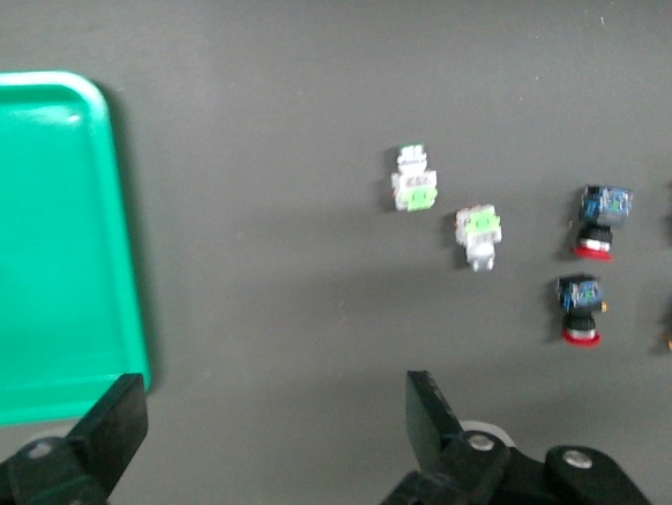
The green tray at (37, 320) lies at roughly 0.454 m from the camera.
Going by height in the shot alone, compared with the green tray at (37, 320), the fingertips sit lower.
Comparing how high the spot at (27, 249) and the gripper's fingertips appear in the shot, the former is higher.
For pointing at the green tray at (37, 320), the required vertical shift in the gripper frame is down.
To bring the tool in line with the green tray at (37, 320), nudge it left.
